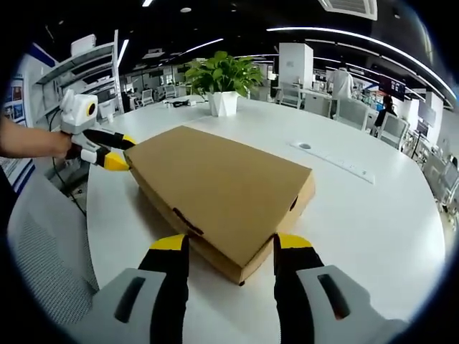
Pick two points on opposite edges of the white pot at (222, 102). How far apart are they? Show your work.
Real span: about 13.6 cm
Edge pixels: (209, 105), (237, 103)
Span in the image = sqrt((237 - 209)^2 + (105 - 103)^2) = 28 px
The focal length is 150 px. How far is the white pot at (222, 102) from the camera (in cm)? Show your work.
Depth = focal length * real span / span in the image = 150 * 13.6 / 28 = 72.9 cm
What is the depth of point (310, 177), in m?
0.16
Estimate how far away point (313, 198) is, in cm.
25.8
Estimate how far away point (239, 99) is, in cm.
115.7
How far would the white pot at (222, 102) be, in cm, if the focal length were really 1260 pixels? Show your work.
Depth = focal length * real span / span in the image = 1260 * 13.6 / 28 = 612.0 cm
